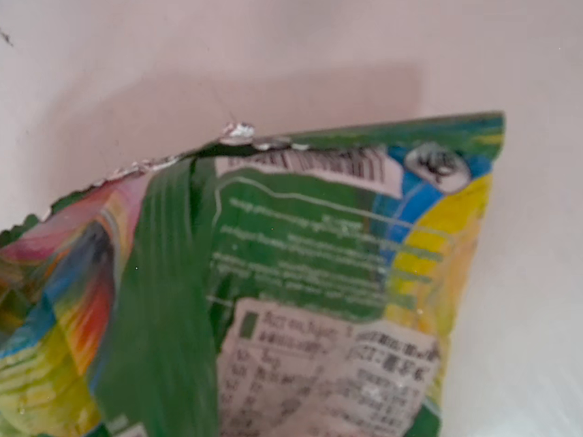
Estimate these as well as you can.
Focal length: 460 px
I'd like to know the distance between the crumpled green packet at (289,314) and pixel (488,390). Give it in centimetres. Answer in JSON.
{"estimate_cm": 6.7}
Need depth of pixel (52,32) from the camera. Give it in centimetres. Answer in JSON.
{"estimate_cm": 12.5}
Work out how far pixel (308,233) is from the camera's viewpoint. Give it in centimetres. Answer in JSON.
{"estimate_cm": 8.7}
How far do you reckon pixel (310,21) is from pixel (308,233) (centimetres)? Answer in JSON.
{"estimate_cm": 6.3}
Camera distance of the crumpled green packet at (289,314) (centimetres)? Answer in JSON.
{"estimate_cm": 8.5}
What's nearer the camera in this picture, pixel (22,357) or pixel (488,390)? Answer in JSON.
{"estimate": "pixel (22,357)"}
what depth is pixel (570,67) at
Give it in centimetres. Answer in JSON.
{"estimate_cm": 12.4}
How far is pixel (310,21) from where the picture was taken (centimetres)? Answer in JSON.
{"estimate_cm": 12.4}
